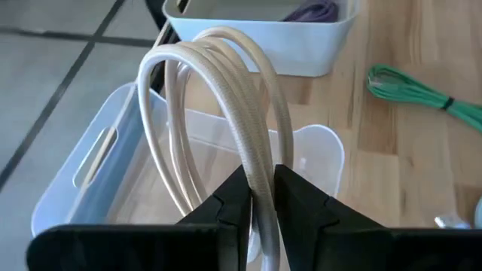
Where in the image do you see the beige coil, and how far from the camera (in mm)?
(259,177), 84 mm
